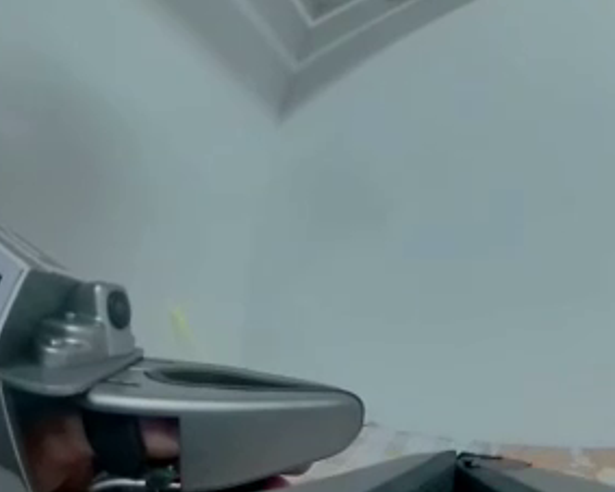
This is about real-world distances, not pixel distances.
direct distance the spot at (429, 151)–the spot at (546, 340): 45 centimeters
camera-to-spot at (216, 281) distance: 74 centimeters
greater camera distance (the spot at (590, 440), the spot at (235, 27)): the spot at (235, 27)
closer to viewer the spot at (546, 340) vs the spot at (357, 162): the spot at (546, 340)
the spot at (429, 151) z distance from camera: 65 centimeters
camera-to-spot at (179, 369) distance: 16 centimeters
